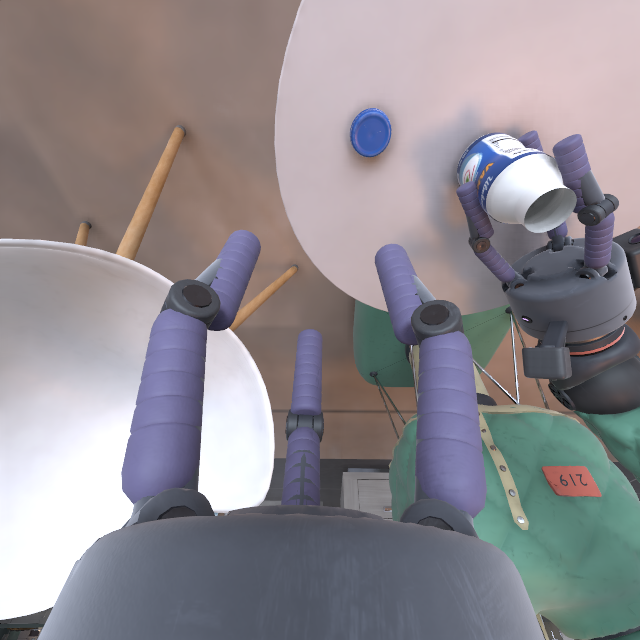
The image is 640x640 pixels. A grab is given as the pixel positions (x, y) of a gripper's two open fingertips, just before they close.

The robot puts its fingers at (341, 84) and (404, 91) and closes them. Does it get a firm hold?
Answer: No

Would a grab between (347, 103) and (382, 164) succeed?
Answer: Yes

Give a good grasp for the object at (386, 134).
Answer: [[342, 154], [400, 108]]

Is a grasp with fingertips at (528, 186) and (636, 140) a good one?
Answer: No

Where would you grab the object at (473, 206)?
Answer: [[502, 240], [619, 190]]

